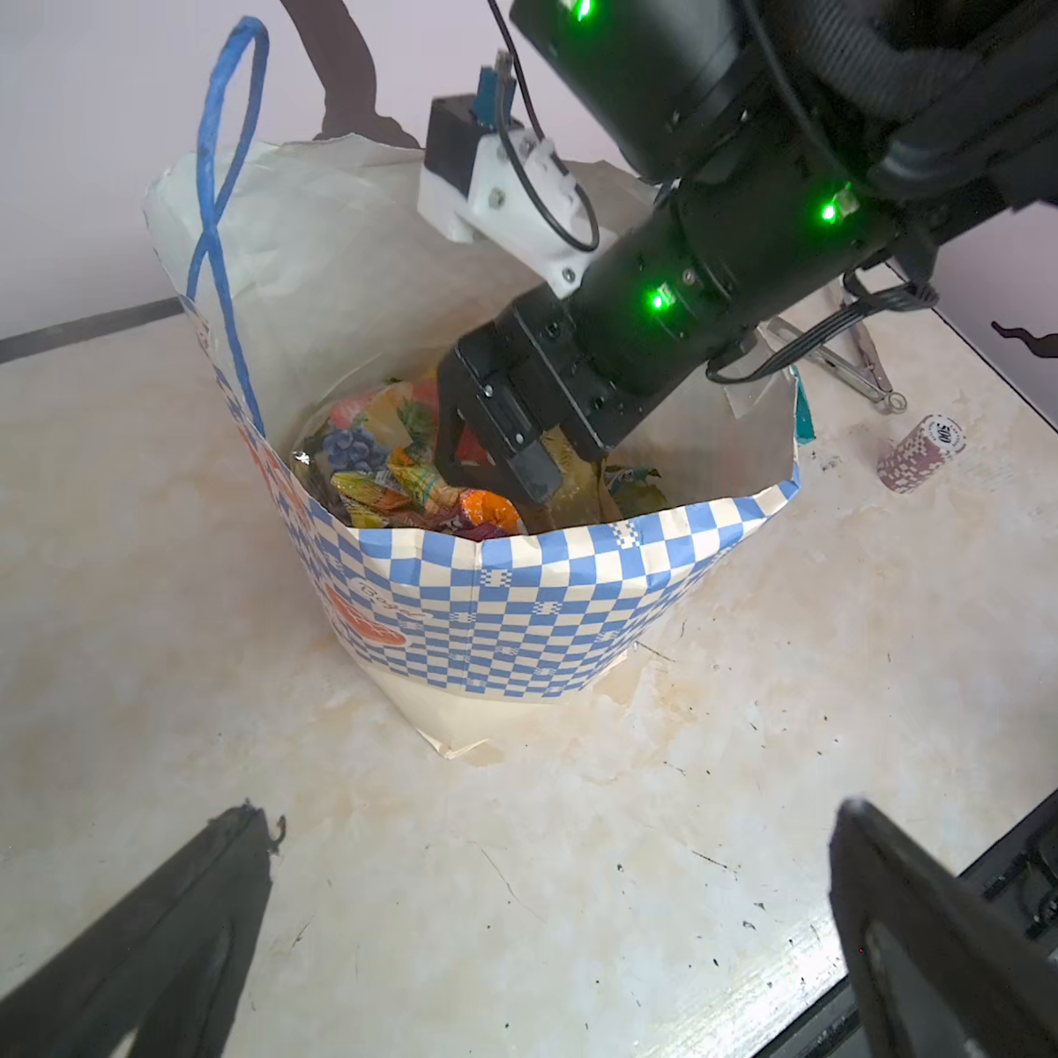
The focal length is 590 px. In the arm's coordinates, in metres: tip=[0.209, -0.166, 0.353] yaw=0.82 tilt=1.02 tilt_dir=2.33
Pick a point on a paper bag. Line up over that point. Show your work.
Paper bag: pixel (511, 595)
Where the gripper would land: (494, 880)
Gap right in the picture ≈ 0.000 m
Gap up in the picture ≈ 0.088 m
Picture right, in the arm's axes = (cos(yaw), sin(yaw)) = (cos(0.82), sin(0.82)) = (0.682, 0.731)
Picture up, in the arm's axes = (-sin(yaw), cos(yaw)) = (-0.731, 0.682)
Move = gap right × picture right + gap up × picture up = 0.000 × (0.682, 0.731) + 0.088 × (-0.731, 0.682) = (-0.064, 0.060) m
Target = tip + move = (0.209, -0.166) + (-0.064, 0.060) = (0.145, -0.106) m
Distance to move = √((-0.064)² + 0.060²) = 0.088 m
Lined up before the move (within 0.02 m)? 0.088 ≥ 0.02, so no
